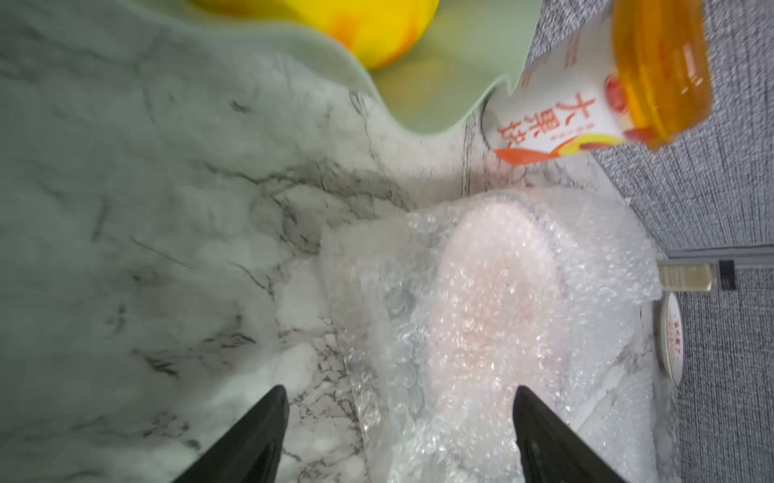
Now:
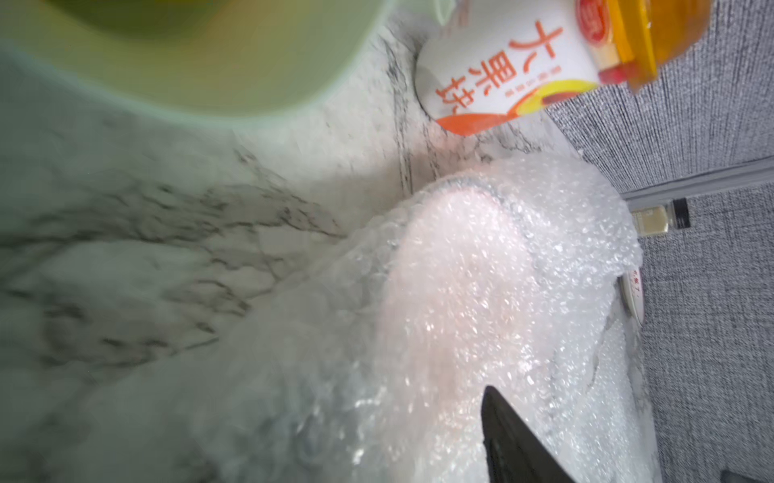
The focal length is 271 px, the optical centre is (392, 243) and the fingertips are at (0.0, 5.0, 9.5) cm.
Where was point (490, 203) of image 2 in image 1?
[527, 217]
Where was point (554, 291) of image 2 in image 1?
[575, 302]
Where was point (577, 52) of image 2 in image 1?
[605, 116]
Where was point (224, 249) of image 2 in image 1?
[356, 206]
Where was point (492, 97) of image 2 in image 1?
[539, 139]
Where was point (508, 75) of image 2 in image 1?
[553, 125]
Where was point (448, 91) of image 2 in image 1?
[506, 130]
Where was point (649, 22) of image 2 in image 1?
[656, 105]
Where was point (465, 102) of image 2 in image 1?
[518, 140]
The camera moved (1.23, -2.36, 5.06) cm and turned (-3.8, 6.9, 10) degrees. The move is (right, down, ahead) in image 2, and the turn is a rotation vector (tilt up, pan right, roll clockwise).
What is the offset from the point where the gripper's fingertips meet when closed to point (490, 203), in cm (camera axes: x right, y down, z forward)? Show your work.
Same point in image 1: (527, 217)
Lens distortion: small
Without the rotation = (527, 217) rotated by (3.8, -6.9, -10) degrees = (482, 181)
Parallax in y = 181 − 203 = -22 px
Pixels from centre = 181 − 243 = -62 px
Depth = (focal length × move down − pixels from centre × move ahead) / parallax = (271 × (-2.36) − (-62) × 5.06) / (-22) = (-639.56 − (-313.72)) / (-22) = -325.84 / (-22) = 14.8 cm
Right of the camera = (x − centre x) × depth / focal length = (490 − 392) × 14.8 / 271 = 5.4 cm
Down from the camera = (y − centre y) × depth / focal length = (203 − 243) × 14.8 / 271 = -2.2 cm
From the fingertips = (right, down, depth) − fingertips = (5.4, -2.2, 14.8) − (0.0, 5.0, 9.5) = (5.4, -7.2, 5.3) cm
Between the fingers? no
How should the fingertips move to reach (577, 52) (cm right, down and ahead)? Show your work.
Same point in image 1: (605, 116)
Lens distortion: small
Without the rotation = (605, 116) rotated by (3.8, -6.9, -10) degrees = (538, 73)
Parallax in x = 538 − 577 = -39 px
Pixels from centre = 538 − 392 = 146 px
Depth = (focal length × move right − pixels from centre × move ahead) / parallax = (271 × 1.23 − 146 × 5.06) / (-39) = (333.33 − 738.76) / (-39) = -405.43 / (-39) = 10.4 cm
Right of the camera ≈ 7.1 cm
Down from the camera ≈ -6.9 cm
From the fingertips = (right, down, depth) − fingertips = (7.1, -6.9, 10.4) − (0.0, 5.0, 9.5) = (7.1, -11.9, 0.9) cm
Between the fingers? no
